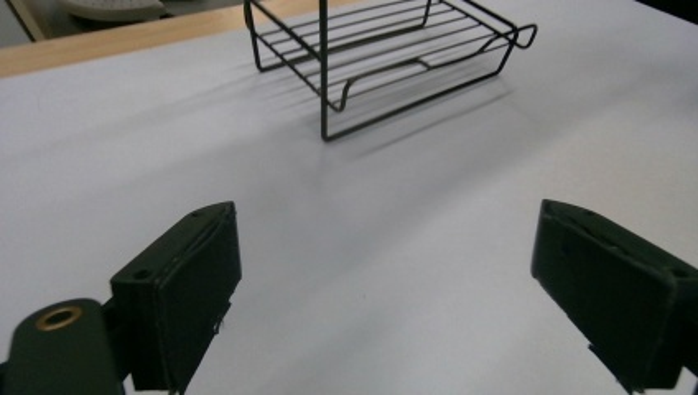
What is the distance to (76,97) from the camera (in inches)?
10.60

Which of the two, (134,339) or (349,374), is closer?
(134,339)

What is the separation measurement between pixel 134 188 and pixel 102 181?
0.021 meters

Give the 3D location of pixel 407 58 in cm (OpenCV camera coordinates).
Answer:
(5.6, -13.5, 34.6)

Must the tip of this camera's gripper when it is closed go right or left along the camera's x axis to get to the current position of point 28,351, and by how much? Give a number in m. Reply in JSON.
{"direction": "left", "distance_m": 0.056}

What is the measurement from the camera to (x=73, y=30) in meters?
1.439

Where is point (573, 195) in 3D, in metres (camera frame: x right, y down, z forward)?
(0.154, -0.002, 0.245)

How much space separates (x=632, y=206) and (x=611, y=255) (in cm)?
22.3

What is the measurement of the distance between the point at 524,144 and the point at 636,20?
34.4 cm

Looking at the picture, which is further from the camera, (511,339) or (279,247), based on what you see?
(279,247)

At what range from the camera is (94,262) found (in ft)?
0.609

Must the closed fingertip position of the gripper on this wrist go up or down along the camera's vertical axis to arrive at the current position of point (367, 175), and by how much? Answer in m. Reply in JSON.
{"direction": "up", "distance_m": 0.023}

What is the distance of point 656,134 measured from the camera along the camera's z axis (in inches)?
11.73

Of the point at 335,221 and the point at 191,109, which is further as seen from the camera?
the point at 191,109

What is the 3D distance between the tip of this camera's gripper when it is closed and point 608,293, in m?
0.061

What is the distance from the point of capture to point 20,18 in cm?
101.1

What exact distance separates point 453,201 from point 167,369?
0.198 metres

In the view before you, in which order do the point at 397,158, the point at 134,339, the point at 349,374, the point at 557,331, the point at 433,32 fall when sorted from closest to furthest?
1. the point at 134,339
2. the point at 349,374
3. the point at 557,331
4. the point at 397,158
5. the point at 433,32

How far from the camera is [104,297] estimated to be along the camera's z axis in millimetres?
174

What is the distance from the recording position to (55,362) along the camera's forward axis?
0.163ft

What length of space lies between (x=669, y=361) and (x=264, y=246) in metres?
0.173

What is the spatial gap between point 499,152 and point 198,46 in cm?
28.1

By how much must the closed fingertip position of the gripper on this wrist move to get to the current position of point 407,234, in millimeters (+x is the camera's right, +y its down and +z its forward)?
(25, 14, 99)

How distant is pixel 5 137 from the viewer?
9.36 inches

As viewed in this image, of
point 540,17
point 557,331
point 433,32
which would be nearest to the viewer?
point 557,331

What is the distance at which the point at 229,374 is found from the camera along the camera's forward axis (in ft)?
0.516

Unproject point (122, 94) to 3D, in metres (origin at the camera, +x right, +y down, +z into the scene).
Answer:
(-0.177, -0.081, 0.277)
